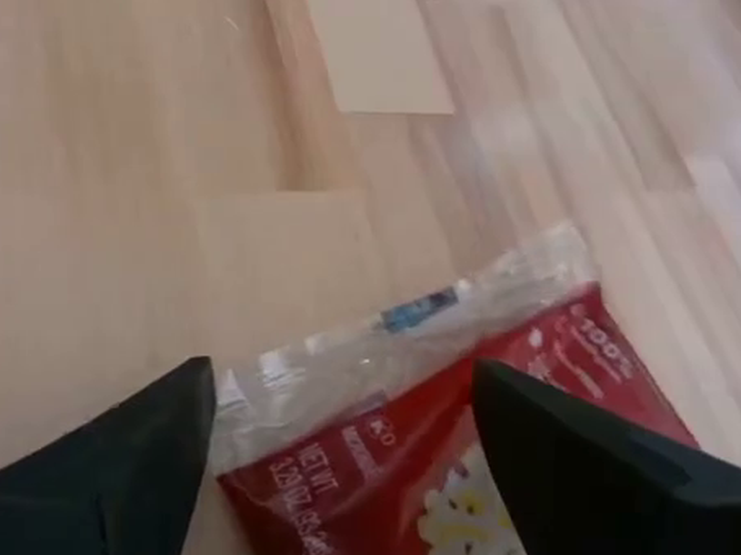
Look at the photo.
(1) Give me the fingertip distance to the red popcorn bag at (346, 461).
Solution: about 1.7 cm
